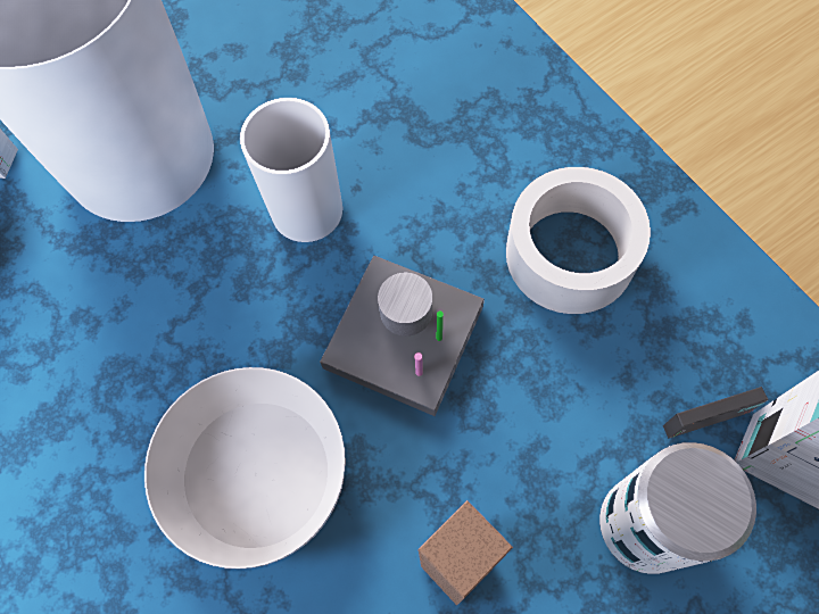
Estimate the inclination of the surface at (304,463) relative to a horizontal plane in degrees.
0
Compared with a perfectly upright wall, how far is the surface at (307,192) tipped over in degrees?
1
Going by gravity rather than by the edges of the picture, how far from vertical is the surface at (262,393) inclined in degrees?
34
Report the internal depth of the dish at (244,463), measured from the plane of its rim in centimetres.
3.9
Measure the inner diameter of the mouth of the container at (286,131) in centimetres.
5.7
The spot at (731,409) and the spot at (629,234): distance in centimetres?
14.6
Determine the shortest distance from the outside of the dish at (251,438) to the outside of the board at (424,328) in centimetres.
2.6
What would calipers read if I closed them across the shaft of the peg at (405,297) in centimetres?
4.0
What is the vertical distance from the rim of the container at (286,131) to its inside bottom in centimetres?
10.6
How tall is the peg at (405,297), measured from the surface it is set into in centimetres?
2.8
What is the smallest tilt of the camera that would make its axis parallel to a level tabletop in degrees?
68
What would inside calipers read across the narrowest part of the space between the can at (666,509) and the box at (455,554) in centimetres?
7.7
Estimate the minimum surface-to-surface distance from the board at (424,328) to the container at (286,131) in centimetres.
4.6
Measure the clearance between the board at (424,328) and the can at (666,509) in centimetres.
13.4
